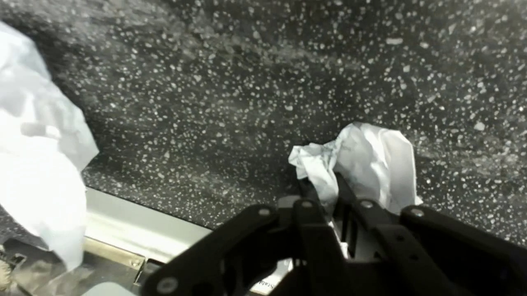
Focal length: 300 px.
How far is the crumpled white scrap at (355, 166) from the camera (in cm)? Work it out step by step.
Real size ≈ 6.5 cm
Edge pixels: (291, 164), (415, 169)
Apparent size = √((415 − 291)² + (169 − 164)²) = 124 px
Depth = focal length × real size ÷ apparent size = 300 × 6.5 ÷ 124 = 15.7 cm
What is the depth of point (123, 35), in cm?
15.2
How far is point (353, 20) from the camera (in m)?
0.133
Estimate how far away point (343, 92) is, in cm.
15.2
